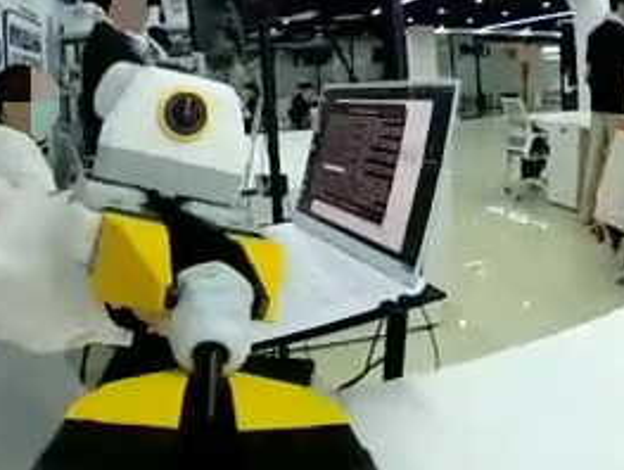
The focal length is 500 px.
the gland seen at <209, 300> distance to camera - 12cm
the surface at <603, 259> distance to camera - 290cm
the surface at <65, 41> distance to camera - 376cm
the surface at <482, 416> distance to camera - 56cm
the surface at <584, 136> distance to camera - 350cm
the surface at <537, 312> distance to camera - 241cm
